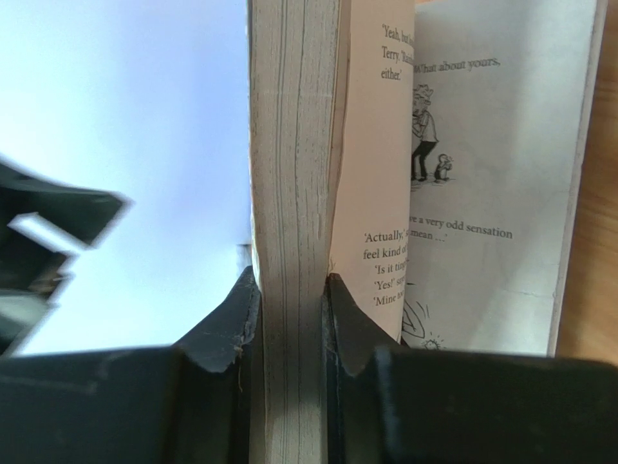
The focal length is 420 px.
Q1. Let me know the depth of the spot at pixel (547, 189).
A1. 16.7 centimetres

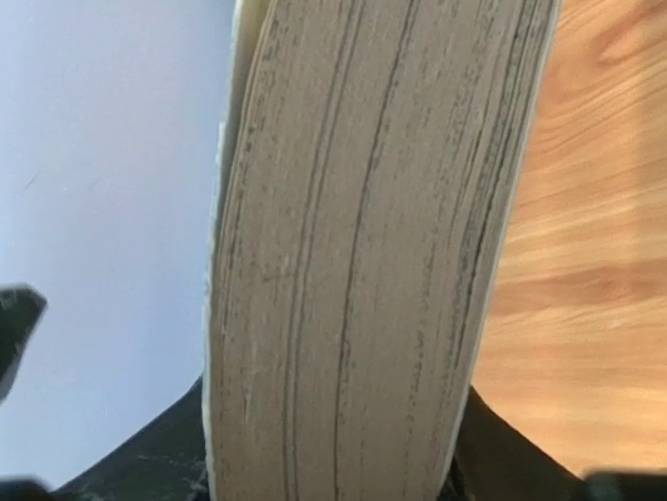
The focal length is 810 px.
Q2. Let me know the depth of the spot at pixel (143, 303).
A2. 86.0 centimetres

